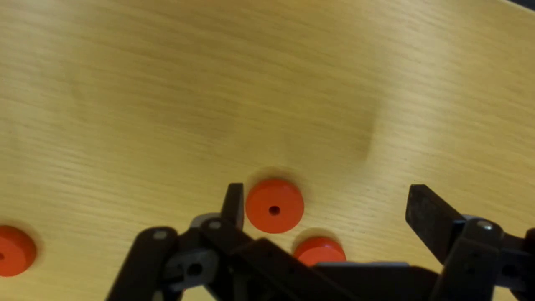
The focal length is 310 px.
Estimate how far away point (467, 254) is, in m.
0.09
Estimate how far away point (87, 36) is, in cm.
16.1
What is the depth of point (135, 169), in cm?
19.1
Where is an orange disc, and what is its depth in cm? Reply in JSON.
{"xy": [273, 204], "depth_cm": 19.1}
